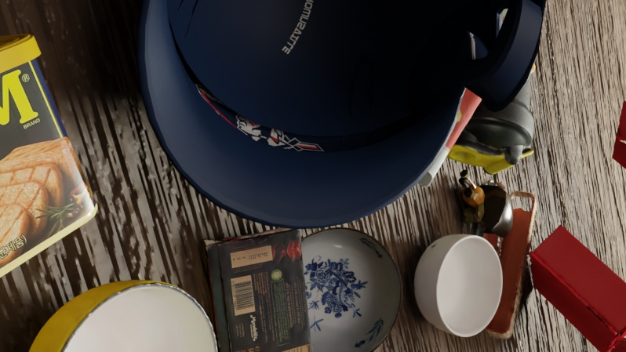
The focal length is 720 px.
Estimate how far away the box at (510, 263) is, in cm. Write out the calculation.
Edges: (517, 190), (493, 337)
Actual size: about 17.9 cm
Size in pixels = sqrt((517 - 493)^2 + (337 - 190)^2) = 149 px
Depth = focal length * actual size / size in pixels = 720 * 17.9 / 149 = 86.5 cm
